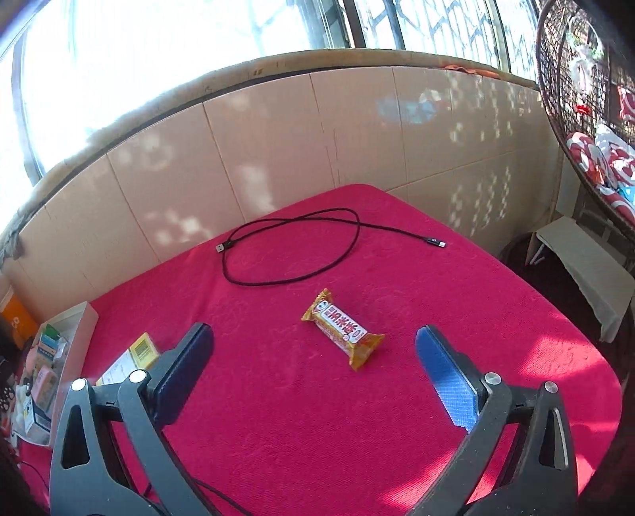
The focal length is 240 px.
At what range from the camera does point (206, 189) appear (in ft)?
1.315

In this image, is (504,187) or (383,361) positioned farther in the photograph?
(504,187)

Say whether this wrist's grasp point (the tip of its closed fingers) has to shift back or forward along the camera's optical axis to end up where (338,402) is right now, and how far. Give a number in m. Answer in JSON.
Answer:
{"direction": "forward", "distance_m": 0.046}

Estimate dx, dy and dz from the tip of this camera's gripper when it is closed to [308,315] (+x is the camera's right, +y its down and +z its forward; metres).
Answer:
(-0.006, 0.019, 0.106)

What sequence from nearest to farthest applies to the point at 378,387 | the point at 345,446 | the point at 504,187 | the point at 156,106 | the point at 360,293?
1. the point at 345,446
2. the point at 378,387
3. the point at 360,293
4. the point at 156,106
5. the point at 504,187

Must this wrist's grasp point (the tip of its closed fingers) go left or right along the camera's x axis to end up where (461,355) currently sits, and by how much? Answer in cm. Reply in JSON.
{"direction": "right", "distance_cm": 5.5}

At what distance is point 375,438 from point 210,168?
0.444m

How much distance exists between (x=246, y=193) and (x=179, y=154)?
0.147m

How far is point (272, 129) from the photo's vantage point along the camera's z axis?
0.390 metres

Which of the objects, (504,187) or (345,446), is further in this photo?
(504,187)

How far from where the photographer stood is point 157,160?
0.337 metres

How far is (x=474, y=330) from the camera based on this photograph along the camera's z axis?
18.7 cm

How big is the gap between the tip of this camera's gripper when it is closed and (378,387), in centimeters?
9.8

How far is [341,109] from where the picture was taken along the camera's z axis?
0.413 meters

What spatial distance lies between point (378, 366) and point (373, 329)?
40mm

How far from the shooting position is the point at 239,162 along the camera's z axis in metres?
0.399

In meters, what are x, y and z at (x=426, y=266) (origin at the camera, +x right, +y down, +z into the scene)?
(0.131, 0.008, 0.266)

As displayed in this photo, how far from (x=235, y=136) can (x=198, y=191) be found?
0.391 feet

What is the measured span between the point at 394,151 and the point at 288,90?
0.277 metres

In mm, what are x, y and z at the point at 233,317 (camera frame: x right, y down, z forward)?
(-96, 70, 276)

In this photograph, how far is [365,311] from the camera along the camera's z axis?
0.794ft

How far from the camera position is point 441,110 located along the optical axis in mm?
486

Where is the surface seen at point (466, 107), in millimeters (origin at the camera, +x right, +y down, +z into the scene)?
(440, -439, 505)

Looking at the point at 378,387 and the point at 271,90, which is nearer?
the point at 378,387

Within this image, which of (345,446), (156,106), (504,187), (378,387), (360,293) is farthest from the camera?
(504,187)

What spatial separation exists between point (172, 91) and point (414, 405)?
0.564m

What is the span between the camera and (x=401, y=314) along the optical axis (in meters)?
0.228
